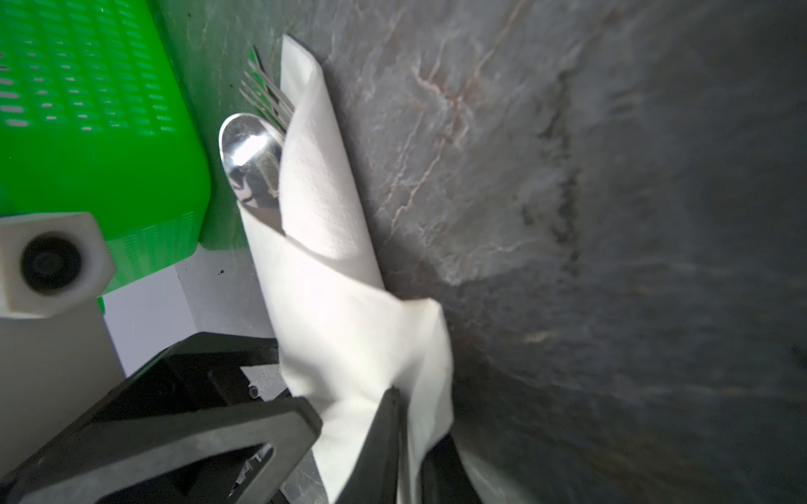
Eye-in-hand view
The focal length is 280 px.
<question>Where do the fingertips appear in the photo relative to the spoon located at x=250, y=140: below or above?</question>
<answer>In the photo, the fingertips are below the spoon located at x=250, y=140.</answer>
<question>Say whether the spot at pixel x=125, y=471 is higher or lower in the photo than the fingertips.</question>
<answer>In the photo, the spot at pixel x=125, y=471 appears lower than the fingertips.</answer>
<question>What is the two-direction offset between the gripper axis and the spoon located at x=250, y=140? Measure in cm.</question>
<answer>The in-plane displacement from the gripper axis to the spoon located at x=250, y=140 amounts to 6.0 centimetres to the left and 7.1 centimetres up.</answer>
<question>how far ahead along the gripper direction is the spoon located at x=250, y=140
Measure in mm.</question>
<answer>Roughly 54 millimetres ahead of the tips.</answer>
